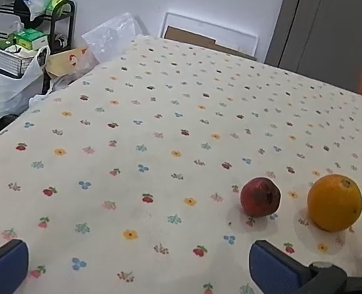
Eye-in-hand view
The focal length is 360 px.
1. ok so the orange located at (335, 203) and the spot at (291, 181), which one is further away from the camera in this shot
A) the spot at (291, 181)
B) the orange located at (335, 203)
A) the spot at (291, 181)
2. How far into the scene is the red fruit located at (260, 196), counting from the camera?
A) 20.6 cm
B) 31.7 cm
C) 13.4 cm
A) 20.6 cm
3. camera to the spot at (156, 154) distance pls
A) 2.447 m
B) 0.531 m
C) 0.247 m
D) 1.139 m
C) 0.247 m
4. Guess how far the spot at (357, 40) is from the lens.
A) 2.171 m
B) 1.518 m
B) 1.518 m
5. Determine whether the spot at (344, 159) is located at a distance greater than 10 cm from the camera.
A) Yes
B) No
A) Yes
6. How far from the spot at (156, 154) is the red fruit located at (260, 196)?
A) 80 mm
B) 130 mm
A) 80 mm
